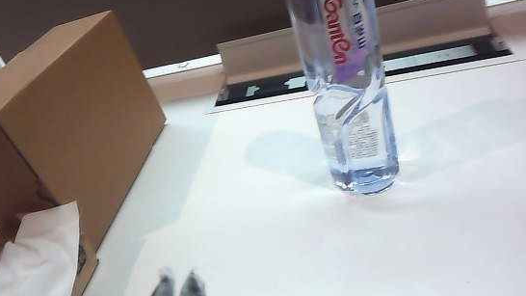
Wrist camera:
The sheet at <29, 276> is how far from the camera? 35.7 centimeters from the camera.
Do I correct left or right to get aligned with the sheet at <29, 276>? From what I can see, left.
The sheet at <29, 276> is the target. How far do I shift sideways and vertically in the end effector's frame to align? The gripper should go 15.2 centimeters left and 21.9 centimeters down.
